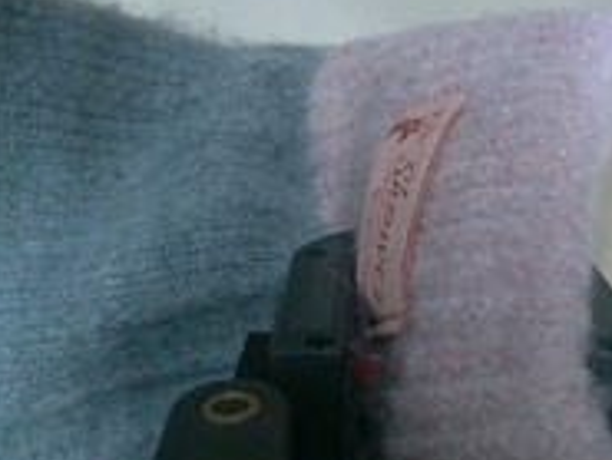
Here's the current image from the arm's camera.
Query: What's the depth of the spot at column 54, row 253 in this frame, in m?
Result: That's 0.15 m.
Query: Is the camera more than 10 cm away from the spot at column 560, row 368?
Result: No
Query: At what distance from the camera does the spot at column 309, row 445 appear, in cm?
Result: Around 8 cm.
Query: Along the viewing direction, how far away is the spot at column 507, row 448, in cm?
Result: Estimated at 8 cm.
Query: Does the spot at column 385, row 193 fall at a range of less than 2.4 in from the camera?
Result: No
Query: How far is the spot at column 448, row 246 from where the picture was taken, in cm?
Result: Roughly 9 cm.
